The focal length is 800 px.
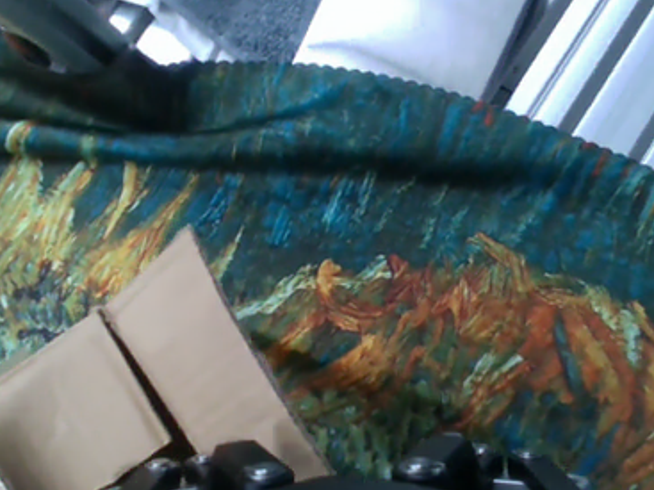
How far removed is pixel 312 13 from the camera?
0.451 meters

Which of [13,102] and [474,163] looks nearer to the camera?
[474,163]

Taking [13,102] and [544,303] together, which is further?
[13,102]

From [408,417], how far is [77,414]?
0.619 ft

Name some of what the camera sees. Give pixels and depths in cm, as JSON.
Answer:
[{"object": "painted cloth", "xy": [530, 252], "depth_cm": 43.4}, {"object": "box", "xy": [84, 403], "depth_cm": 30.6}]

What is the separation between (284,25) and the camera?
451mm

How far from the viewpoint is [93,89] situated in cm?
42.4

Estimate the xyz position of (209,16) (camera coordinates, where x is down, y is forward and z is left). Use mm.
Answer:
(-129, 455, 66)

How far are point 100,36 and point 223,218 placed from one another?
11.5cm

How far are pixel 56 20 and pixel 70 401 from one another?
0.173m

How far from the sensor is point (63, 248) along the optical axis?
0.460 meters

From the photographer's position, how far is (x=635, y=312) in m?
0.426

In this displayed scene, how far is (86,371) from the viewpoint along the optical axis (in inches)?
12.12

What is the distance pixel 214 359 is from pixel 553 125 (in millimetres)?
228

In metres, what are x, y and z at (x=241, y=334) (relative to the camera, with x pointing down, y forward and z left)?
(0.030, 0.270, 0.028)

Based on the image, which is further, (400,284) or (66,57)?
(400,284)

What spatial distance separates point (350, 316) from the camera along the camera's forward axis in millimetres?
441

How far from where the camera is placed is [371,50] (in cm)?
43.4
